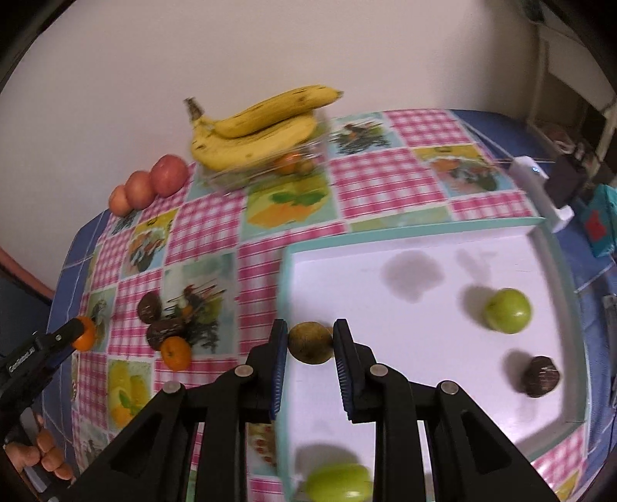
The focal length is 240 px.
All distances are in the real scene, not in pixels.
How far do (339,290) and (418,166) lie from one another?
7.78 inches

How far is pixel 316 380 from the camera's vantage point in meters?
0.180

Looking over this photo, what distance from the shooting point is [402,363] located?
169mm

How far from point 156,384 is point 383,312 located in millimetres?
261

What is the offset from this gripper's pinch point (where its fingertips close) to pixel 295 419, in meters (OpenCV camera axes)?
(-0.011, 0.091, 0.036)

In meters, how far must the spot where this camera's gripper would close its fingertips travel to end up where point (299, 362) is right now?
0.077

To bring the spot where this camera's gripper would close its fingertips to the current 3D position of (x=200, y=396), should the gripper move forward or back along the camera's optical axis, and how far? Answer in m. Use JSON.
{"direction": "back", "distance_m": 0.063}

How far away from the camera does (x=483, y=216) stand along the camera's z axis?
20.5 centimetres

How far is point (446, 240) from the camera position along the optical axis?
0.201 m

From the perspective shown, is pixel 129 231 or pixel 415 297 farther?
pixel 129 231

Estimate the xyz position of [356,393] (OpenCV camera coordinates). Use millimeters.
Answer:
(16, 42, 69)

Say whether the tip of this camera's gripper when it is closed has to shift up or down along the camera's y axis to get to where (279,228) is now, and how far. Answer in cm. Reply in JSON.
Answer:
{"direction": "up", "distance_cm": 7.7}

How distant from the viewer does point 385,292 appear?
0.658 ft

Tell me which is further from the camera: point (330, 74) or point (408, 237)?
point (330, 74)

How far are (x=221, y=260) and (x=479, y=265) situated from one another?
277 mm

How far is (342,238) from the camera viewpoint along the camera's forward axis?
0.678ft

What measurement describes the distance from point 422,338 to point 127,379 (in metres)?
0.352

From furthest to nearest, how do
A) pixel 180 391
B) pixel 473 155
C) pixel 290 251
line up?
pixel 473 155 → pixel 290 251 → pixel 180 391

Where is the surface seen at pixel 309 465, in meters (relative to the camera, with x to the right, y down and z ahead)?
(0.002, 0.166, 0.144)

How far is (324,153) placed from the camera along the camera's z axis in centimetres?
27.9

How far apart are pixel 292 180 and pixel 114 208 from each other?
396 mm

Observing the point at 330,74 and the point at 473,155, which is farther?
the point at 330,74

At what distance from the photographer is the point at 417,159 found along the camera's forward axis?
0.274 metres

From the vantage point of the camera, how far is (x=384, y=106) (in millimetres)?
344

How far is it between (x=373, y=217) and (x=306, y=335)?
0.160 meters

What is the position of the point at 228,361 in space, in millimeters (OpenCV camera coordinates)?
(-76, 94, 208)

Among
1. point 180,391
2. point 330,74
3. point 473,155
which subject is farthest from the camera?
point 330,74
